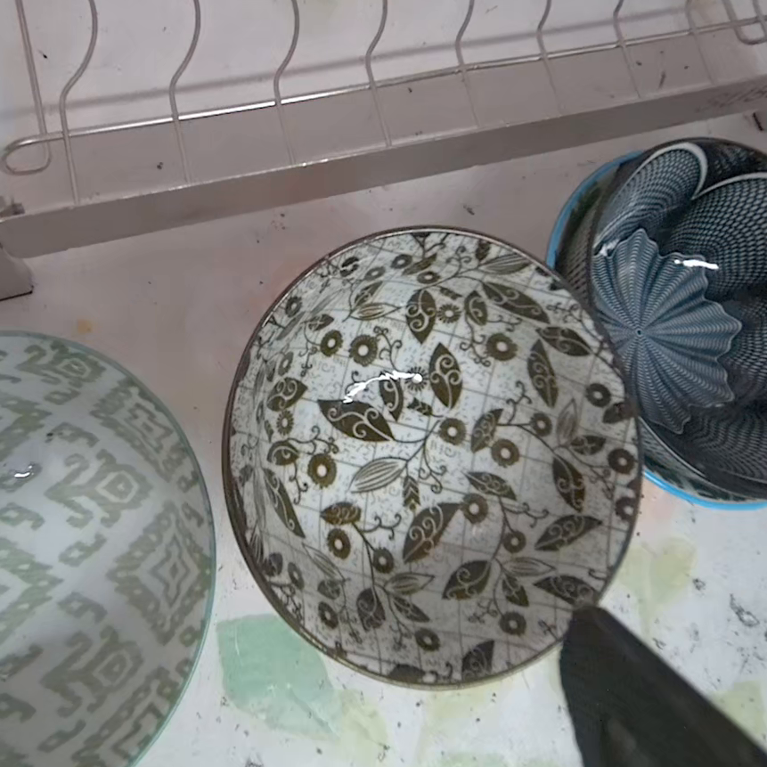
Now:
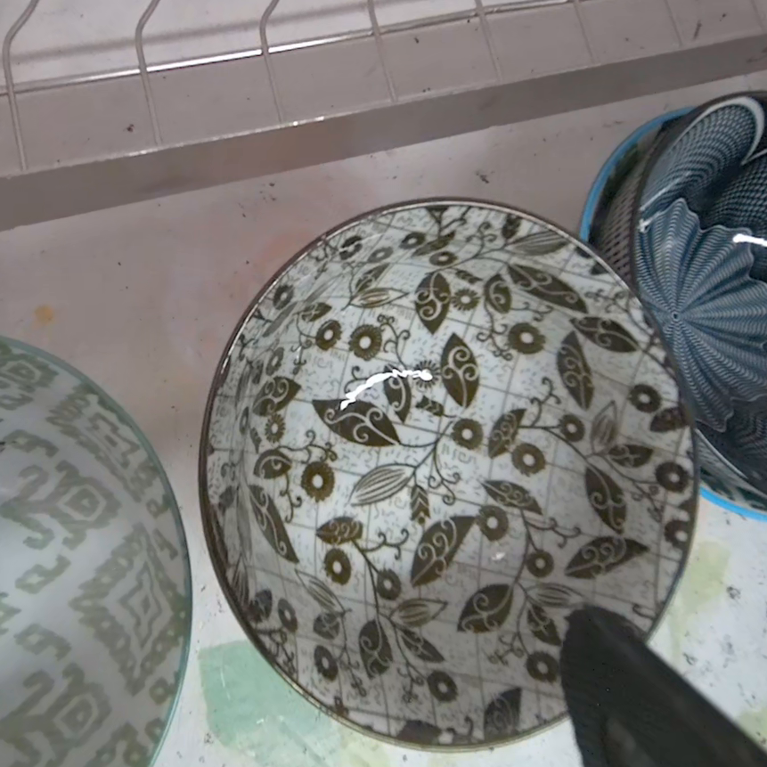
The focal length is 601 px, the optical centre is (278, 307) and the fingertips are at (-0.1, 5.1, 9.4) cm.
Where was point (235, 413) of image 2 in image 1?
[253, 404]
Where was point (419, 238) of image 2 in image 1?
[406, 259]
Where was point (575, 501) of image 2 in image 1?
[544, 487]
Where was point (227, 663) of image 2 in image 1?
[241, 634]
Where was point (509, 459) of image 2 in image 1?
[488, 453]
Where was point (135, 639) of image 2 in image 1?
[165, 601]
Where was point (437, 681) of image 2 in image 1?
[423, 635]
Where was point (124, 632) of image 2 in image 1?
[154, 597]
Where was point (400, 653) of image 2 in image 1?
[392, 614]
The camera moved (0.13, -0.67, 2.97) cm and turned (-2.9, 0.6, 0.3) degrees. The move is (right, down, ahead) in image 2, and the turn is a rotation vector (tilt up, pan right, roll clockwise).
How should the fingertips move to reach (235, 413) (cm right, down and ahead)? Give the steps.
Same point in image 1: (253, 404)
Lens distortion: small
Without the rotation = (253, 404) rotated by (2.9, -0.6, -0.3) degrees = (247, 373)
Parallax in y = 373 - 413 = -40 px
Pixels from centre = 373 - 307 = 66 px
Depth = (focal length * move down - pixels from centre * move ahead) / parallax = (601 * (-0.67) - 66 * 2.97) / (-40) = (-402.67 - 196.02) / (-40) = -598.69 / (-40) = 15.0 cm
Right of the camera = (x - centre x) * depth / focal length = (235 - 278) * 15.0 / 601 = -1.1 cm
Down from the camera = (y - centre y) * depth / focal length = (413 - 307) * 15.0 / 601 = 2.6 cm
Offset = (right, down, depth) - fingertips = (-1.1, 2.6, 15.0) - (-0.1, 5.1, 9.4) = (-1.0, -2.5, 5.6) cm
Would closing now pinch that exact spot? no
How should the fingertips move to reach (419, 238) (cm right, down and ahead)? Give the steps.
Same point in image 1: (406, 259)
Lens distortion: small
Without the rotation = (406, 259) rotated by (2.9, -0.6, -0.3) degrees = (400, 228)
Parallax in x = 400 - 419 = -19 px
Pixels from centre = 400 - 278 = 122 px
Depth = (focal length * move right - pixels from centre * move ahead) / parallax = (601 * 0.13 - 122 * 2.97) / (-19) = (78.13 - 362.34) / (-19) = -284.21 / (-19) = 15.0 cm
Right of the camera = (x - centre x) * depth / focal length = (419 - 278) * 15.0 / 601 = 3.5 cm
Down from the camera = (y - centre y) * depth / focal length = (238 - 307) * 15.0 / 601 = -1.7 cm
Offset = (right, down, depth) - fingertips = (3.5, -1.7, 15.0) - (-0.1, 5.1, 9.4) = (3.6, -6.8, 5.6) cm
Would closing now pinch that exact spot? no
